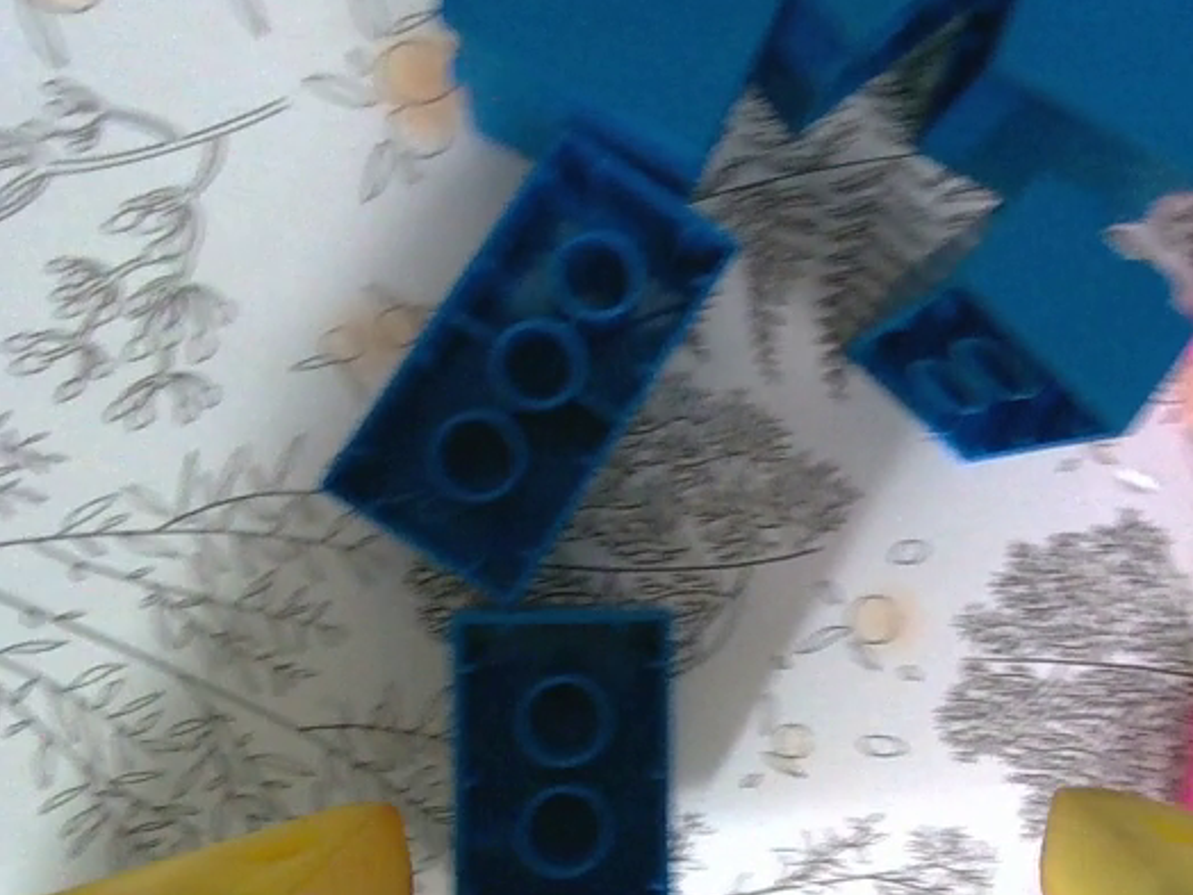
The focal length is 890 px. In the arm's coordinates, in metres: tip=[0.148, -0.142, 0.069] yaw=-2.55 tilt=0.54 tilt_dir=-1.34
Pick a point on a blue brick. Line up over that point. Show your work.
Blue brick: at (561, 777)
Going straight down, the gripper lands at: (670, 761)
Error right in the picture ≈ -0.016 m
Error up in the picture ≈ -0.002 m
Picture right, in the arm's axes = (cos(yaw), sin(yaw)) = (cos(-2.55), sin(-2.55)) = (-0.830, -0.558)
Picture up, in the arm's axes = (-sin(yaw), cos(yaw)) = (0.558, -0.830)
Move = error right * picture right + error up * picture up = -0.016 * (-0.830, -0.558) + (-0.002) * (0.558, -0.830) = (0.012, 0.011) m
Target = tip + move = (0.148, -0.142) + (0.012, 0.011) = (0.160, -0.131) m
Length of the move = sqrt(0.012^2 + 0.011^2) = 0.016 m
Already lined up (within 0.02 m)? 0.016 < 0.02, so yes
